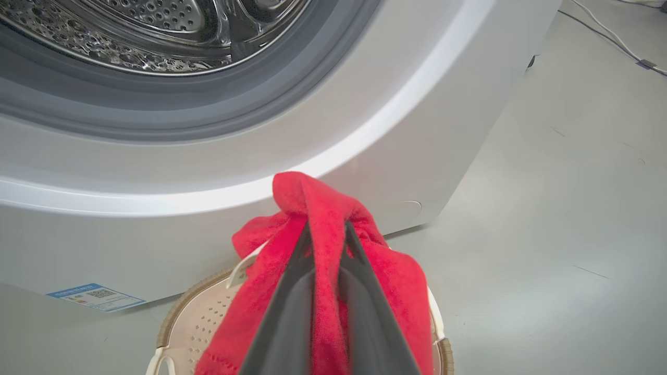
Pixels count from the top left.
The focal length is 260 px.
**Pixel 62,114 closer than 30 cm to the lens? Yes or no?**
yes

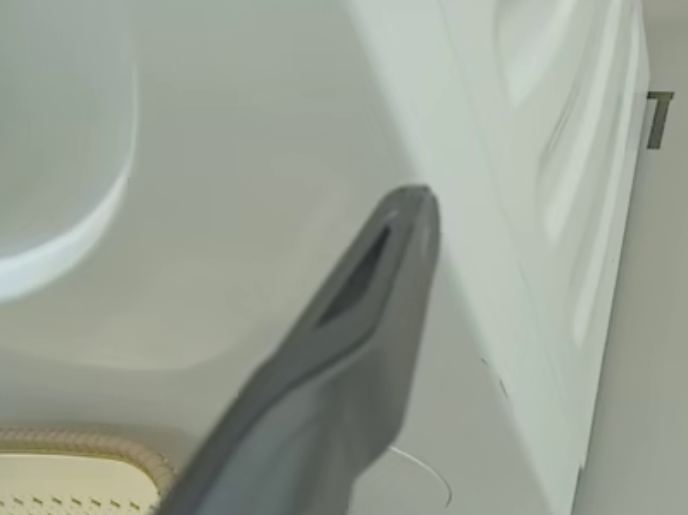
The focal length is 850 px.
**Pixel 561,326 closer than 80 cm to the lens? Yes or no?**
yes

